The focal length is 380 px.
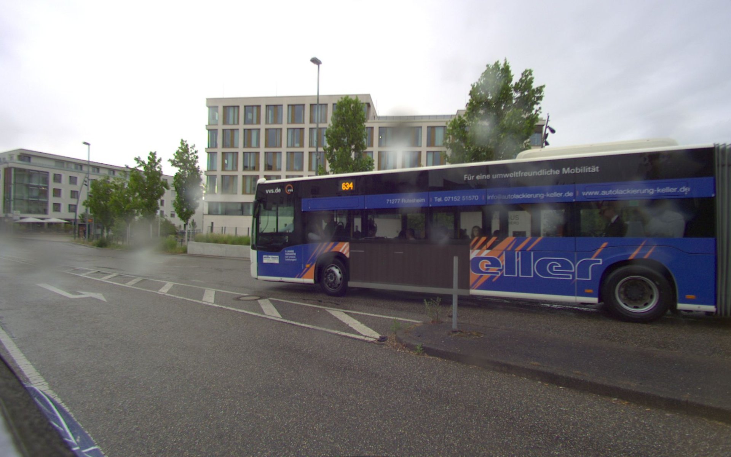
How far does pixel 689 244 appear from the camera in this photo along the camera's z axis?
5.90 meters

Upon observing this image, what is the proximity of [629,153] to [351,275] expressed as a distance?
18.5 feet

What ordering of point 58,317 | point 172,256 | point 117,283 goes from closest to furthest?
point 58,317 → point 117,283 → point 172,256

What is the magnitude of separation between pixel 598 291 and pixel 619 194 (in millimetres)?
1625

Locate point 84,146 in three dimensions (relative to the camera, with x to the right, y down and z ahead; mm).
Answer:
(-27643, -7900, 38147)

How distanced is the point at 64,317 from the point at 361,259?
5.73m

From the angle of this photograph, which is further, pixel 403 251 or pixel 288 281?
pixel 288 281

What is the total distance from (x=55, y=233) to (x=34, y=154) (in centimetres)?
1707

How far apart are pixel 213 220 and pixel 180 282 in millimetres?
46006

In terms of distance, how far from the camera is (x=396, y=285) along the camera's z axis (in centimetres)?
809

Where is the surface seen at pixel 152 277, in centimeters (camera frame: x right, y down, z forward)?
(-722, 170, 1320)

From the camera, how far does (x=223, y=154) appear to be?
55172 mm

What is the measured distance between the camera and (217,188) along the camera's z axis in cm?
5496

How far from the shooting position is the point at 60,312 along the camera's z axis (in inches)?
296

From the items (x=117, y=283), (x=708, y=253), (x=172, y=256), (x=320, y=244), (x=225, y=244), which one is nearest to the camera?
(x=708, y=253)

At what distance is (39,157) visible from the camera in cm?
7829

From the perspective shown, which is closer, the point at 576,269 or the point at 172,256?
the point at 576,269

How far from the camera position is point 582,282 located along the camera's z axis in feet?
21.4

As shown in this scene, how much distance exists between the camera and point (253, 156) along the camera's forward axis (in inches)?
2160

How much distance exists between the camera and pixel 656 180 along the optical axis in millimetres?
6123

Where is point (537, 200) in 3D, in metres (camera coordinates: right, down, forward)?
(3.22, -0.48, 6.89)

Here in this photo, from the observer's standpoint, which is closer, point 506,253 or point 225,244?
point 506,253

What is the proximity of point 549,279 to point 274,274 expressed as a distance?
20.3 ft
